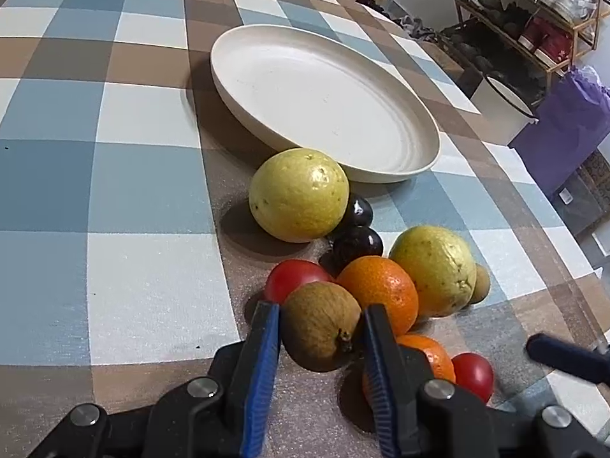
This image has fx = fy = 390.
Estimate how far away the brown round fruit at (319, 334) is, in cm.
12.4
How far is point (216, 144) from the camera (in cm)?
25.7
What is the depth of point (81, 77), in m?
0.241
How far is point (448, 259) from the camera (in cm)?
19.9
